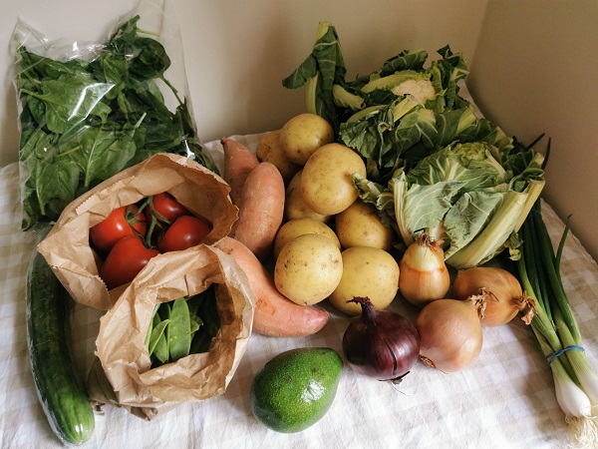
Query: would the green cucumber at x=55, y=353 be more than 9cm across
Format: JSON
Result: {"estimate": false}
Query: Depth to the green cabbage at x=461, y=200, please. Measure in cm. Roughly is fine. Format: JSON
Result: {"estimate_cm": 70}
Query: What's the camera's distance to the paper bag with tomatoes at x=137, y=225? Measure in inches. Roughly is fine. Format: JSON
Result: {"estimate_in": 29}
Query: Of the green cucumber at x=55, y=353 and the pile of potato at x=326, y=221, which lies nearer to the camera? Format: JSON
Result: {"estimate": "green cucumber"}
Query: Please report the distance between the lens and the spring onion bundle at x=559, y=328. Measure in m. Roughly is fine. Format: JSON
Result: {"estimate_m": 0.69}
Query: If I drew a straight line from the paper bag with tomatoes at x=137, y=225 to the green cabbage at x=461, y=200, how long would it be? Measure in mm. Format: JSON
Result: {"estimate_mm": 372}
